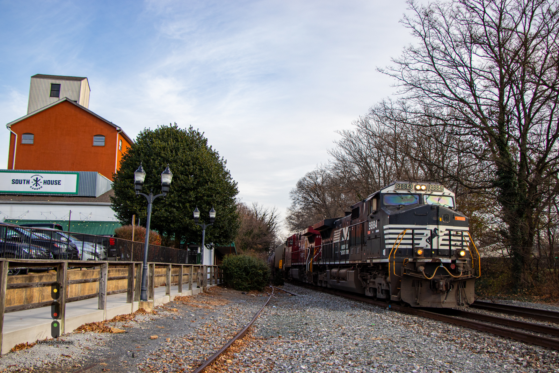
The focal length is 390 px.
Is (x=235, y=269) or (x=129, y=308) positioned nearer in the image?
(x=129, y=308)

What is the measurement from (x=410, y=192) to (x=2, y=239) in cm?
1039

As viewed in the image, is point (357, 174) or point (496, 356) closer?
point (496, 356)

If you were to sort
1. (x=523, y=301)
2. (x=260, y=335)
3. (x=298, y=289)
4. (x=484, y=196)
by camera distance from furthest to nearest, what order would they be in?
(x=298, y=289) > (x=484, y=196) > (x=523, y=301) > (x=260, y=335)

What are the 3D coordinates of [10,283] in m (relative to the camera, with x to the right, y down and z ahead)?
(-3.91, 1.41, 5.65)

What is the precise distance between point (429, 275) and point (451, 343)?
3666mm

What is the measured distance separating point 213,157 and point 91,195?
43.7ft

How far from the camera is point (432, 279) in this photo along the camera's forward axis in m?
10.7

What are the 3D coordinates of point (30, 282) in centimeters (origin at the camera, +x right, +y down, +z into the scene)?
(-382, 147, 595)

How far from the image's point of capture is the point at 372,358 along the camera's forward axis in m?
6.30

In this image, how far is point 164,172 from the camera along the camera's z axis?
1254 centimetres

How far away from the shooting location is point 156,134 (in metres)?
26.7

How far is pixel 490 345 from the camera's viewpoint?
7074 mm

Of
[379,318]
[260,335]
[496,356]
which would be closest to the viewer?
[496,356]

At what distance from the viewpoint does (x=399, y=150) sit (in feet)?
76.5

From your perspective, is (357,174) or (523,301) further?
(357,174)

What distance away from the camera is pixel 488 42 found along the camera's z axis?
714 inches

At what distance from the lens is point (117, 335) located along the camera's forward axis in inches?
278

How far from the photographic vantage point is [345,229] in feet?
52.9

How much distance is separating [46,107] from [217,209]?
2312 cm

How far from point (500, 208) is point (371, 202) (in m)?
9.87

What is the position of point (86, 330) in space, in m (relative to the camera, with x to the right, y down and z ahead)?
(-3.40, 2.53, 6.84)

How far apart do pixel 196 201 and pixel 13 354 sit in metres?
20.4
